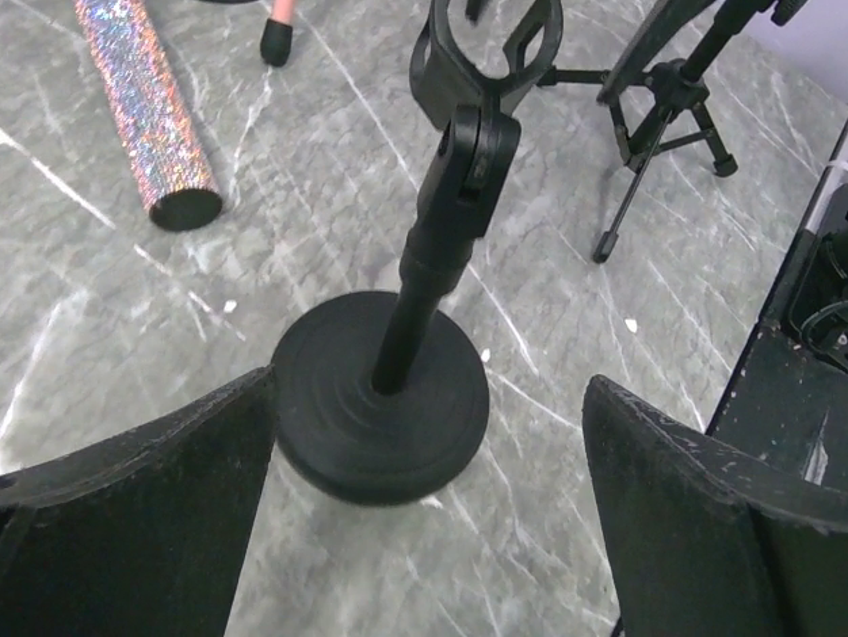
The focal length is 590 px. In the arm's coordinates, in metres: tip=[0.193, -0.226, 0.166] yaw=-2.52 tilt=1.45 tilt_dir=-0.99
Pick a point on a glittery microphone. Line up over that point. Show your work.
Glittery microphone: at (149, 111)
Going straight down, the gripper lands at: (351, 517)
Error right in the picture: about -0.132 m
Error up in the picture: about 0.190 m
Picture right, in the arm's axes = (cos(yaw), sin(yaw)) = (cos(-2.52), sin(-2.52)) = (-0.813, -0.582)
Picture up, in the arm's axes = (-sin(yaw), cos(yaw)) = (0.582, -0.813)
Move = error right * picture right + error up * picture up = -0.132 * (-0.813, -0.582) + 0.190 * (0.582, -0.813) = (0.218, -0.078) m
New position = tip + move = (0.193, -0.226) + (0.218, -0.078) = (0.411, -0.304) m
Length of the move = sqrt(0.218^2 + (-0.078)^2) = 0.232 m
Lined up already (within 0.02 m)? 0.232 >= 0.02, so no
